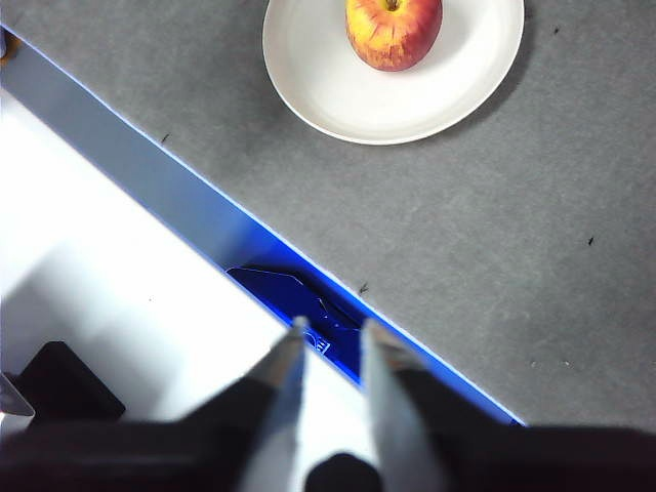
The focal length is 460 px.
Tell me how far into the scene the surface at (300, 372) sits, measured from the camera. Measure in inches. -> Roughly 3.8 in from the viewpoint.
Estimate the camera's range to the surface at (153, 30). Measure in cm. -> 42.8 cm or so.
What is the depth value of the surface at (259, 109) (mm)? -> Its depth is about 393 mm.
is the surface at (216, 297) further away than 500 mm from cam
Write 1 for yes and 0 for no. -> 0
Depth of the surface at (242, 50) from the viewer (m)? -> Its depth is about 0.406 m.
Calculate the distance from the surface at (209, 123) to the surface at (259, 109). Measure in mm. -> Approximately 46 mm.
